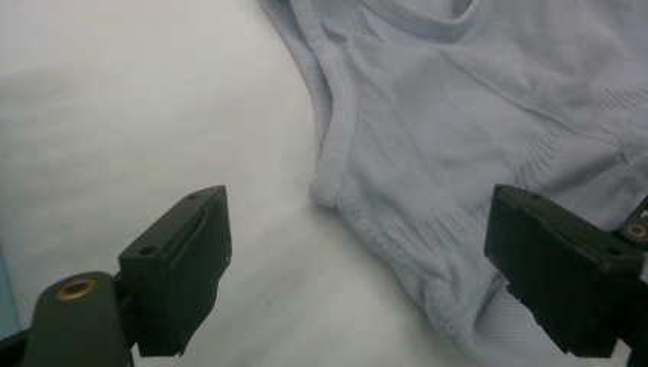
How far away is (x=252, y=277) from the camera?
143 mm

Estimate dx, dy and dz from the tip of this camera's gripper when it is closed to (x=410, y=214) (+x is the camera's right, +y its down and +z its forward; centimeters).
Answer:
(2.8, 0.6, 2.9)

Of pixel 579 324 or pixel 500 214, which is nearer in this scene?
pixel 579 324

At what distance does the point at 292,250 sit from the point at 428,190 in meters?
0.069

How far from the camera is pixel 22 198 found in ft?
0.466

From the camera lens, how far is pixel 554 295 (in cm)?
6.8

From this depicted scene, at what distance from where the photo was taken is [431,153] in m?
0.166

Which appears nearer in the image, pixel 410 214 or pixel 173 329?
pixel 173 329

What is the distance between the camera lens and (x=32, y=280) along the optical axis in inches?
5.02

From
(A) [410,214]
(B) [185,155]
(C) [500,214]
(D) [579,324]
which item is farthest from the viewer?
(B) [185,155]

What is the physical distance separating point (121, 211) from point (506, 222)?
0.492 feet

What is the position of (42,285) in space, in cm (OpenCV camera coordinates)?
(-10.9, 3.9, 12.7)

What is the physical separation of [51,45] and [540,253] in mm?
248

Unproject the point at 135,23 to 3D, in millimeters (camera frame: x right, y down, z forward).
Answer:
(-117, -99, 204)

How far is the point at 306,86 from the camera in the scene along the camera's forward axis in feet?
0.669

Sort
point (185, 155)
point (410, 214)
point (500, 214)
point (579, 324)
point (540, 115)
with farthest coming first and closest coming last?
point (540, 115) → point (185, 155) → point (410, 214) → point (500, 214) → point (579, 324)

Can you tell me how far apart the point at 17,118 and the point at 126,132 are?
0.163ft

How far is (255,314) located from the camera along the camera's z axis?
13.6cm

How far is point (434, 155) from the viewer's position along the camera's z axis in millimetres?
167

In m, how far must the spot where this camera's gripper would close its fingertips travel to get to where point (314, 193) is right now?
0.051

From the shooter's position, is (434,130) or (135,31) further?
(135,31)

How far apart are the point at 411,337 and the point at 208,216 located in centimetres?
10.6

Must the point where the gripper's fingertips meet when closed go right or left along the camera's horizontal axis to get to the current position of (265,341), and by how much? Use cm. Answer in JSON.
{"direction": "left", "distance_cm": 3.3}

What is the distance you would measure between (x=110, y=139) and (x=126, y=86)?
36 millimetres

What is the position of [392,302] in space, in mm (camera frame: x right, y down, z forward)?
(30, 53, 149)

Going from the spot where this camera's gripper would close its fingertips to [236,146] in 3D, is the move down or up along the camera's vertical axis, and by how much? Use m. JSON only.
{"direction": "up", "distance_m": 0.027}

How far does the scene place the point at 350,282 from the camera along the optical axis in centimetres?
15.0
